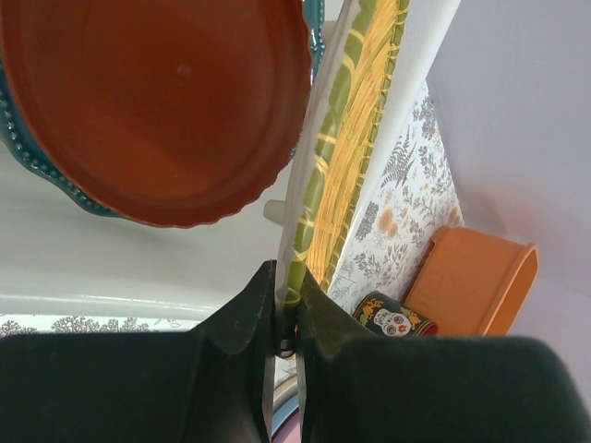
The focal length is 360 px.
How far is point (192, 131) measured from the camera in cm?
22.1

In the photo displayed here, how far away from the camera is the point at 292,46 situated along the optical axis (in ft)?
0.776

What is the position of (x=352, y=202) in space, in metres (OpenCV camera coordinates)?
(0.041, -0.014, 0.232)

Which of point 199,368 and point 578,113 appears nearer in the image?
point 199,368

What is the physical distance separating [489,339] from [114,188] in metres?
0.191

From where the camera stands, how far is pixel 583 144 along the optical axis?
1.479 feet

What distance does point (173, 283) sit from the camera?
187 millimetres

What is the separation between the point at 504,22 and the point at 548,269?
0.644 m

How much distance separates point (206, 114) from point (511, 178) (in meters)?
0.579

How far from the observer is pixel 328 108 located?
0.342 feet

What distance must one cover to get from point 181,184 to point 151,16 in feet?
0.297

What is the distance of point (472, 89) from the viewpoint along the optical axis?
48.7cm

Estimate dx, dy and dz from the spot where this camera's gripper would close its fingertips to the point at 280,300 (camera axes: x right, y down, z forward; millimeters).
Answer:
(-1, 6, -33)

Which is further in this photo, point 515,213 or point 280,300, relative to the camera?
point 515,213

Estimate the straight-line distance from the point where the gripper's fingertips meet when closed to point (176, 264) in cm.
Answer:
8.9

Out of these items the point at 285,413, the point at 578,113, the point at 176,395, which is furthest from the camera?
the point at 285,413

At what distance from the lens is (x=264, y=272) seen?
0.415 feet

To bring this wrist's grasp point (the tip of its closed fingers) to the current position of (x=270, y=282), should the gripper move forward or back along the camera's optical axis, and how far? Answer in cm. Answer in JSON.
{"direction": "back", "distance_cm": 3.0}

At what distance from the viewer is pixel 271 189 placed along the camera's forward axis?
291 millimetres

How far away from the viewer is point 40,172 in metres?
0.166

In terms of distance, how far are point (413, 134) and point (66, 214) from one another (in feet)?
1.578

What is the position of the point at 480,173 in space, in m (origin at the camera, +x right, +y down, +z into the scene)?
(0.352, -0.093, 0.657)

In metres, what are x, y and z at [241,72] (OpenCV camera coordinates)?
(-0.030, -0.096, 0.228)

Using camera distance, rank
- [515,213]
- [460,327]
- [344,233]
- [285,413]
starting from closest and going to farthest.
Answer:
[344,233] < [285,413] < [460,327] < [515,213]

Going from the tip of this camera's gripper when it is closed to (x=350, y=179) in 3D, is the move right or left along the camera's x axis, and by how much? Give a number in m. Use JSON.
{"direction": "right", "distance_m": 0.038}

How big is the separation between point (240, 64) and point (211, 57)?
0.79 inches

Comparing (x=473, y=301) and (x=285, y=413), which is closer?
(x=285, y=413)
